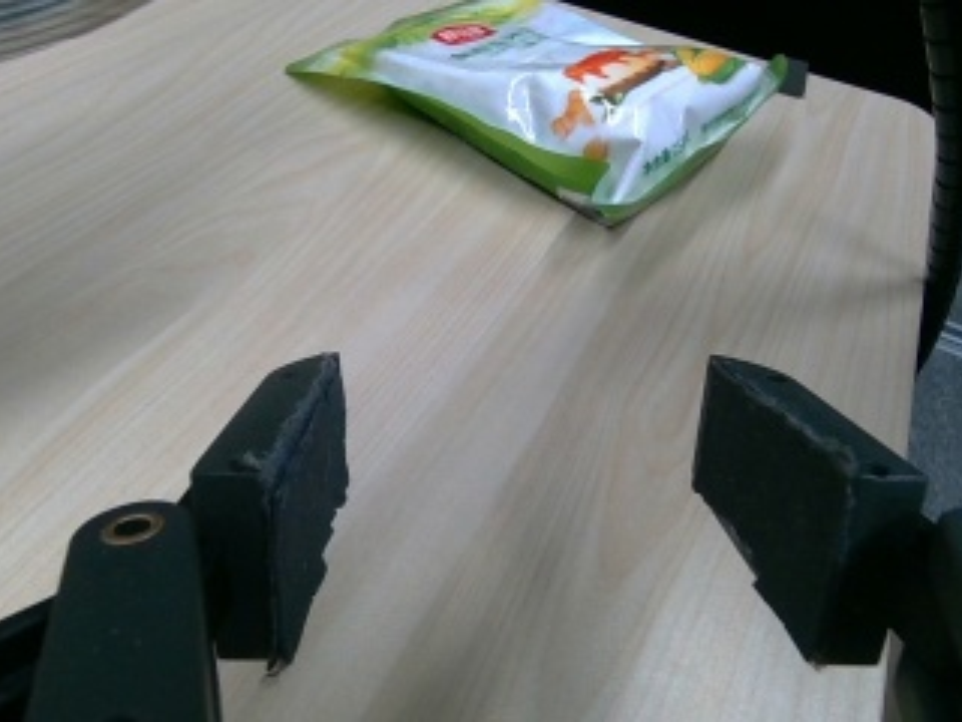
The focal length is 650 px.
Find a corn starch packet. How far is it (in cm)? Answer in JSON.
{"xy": [599, 112], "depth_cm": 25.2}
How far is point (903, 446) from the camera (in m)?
0.204
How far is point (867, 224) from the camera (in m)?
0.283
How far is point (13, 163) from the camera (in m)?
0.268
